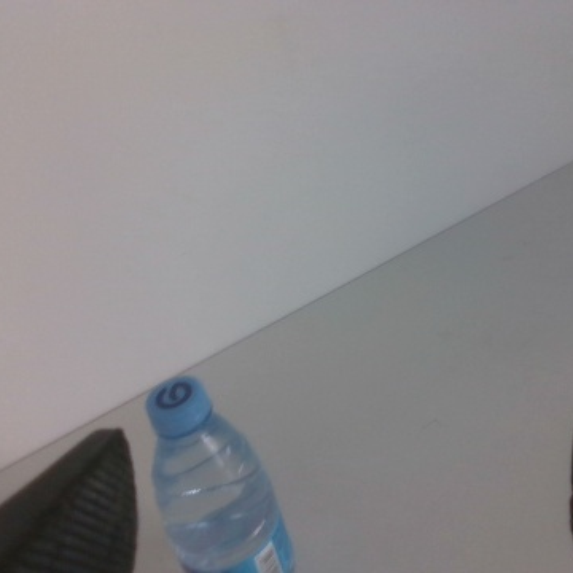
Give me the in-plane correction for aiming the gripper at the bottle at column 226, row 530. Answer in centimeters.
left 6.6 centimetres / down 20.0 centimetres
